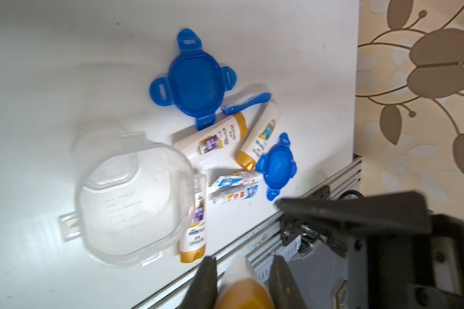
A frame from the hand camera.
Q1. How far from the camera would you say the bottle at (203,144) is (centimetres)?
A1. Approx. 30.6cm

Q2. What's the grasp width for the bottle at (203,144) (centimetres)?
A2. Approx. 3.8cm

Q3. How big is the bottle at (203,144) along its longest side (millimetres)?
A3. Approx. 103mm

